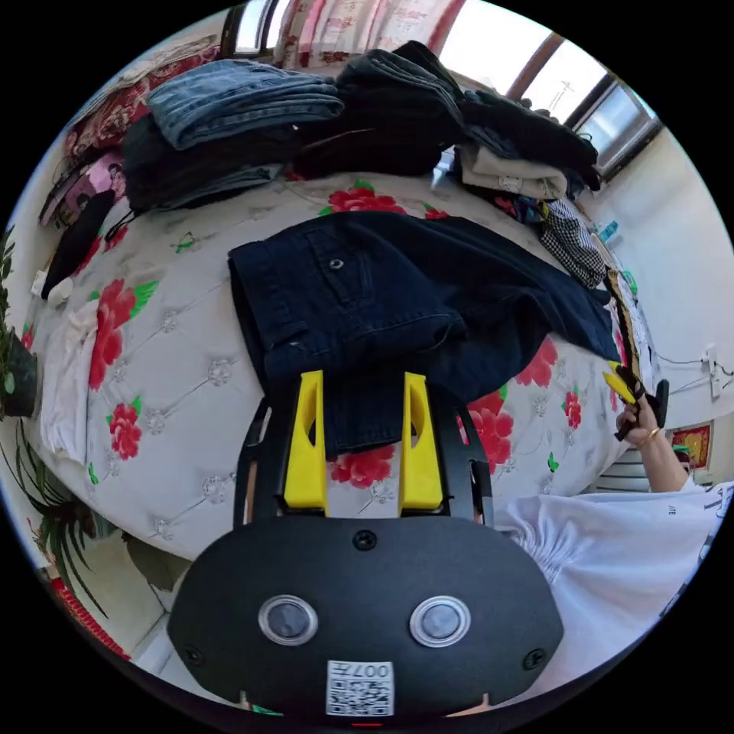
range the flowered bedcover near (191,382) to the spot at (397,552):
14.0 inches
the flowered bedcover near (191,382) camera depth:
10.1 inches
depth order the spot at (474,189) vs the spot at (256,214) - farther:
the spot at (474,189)
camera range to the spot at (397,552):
1.7 inches
